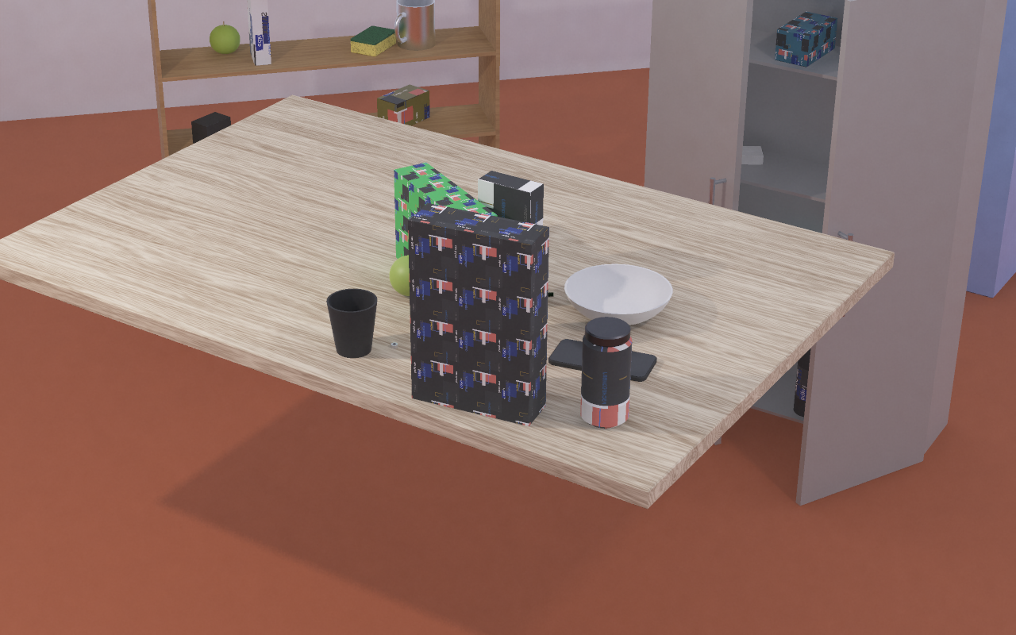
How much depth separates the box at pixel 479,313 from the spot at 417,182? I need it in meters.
0.39
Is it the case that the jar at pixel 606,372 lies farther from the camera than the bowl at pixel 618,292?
Nope.
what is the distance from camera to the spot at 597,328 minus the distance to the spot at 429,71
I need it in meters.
-3.10
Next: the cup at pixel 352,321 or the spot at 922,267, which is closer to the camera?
cup at pixel 352,321
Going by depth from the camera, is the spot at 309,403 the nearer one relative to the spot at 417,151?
Nope.
